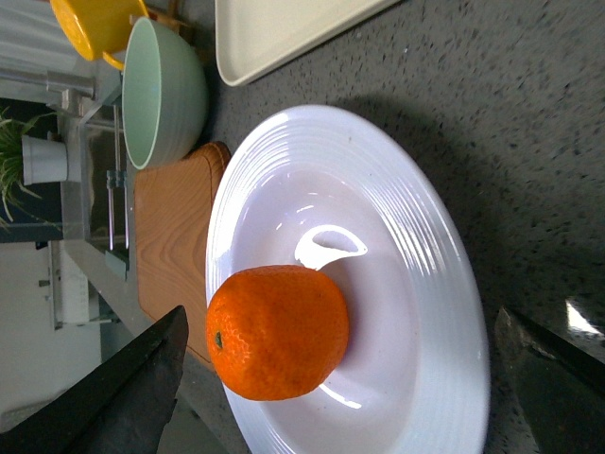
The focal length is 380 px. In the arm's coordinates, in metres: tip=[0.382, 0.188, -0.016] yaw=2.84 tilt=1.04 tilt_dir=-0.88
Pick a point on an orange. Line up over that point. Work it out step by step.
Orange: at (276, 317)
Going straight down, the gripper lands at: (441, 296)
Gap right in the picture ≈ -0.068 m
Gap up in the picture ≈ -0.019 m
Picture right, in the arm's axes = (cos(yaw), sin(yaw)) = (cos(2.84), sin(2.84)) = (-0.955, 0.297)
Picture up, in the arm's axes = (-sin(yaw), cos(yaw)) = (-0.297, -0.955)
Move = gap right · picture right + gap up · picture up = -0.068 · (-0.955, 0.297) + (-0.019) · (-0.297, -0.955) = (0.071, -0.002) m
Goal = tip + move = (0.382, 0.188) + (0.071, -0.002) = (0.453, 0.186) m
Distance to move = √(0.071² + (-0.002)²) = 0.071 m
Lined up already (within 0.02 m)? 0.071 ≥ 0.02, so no
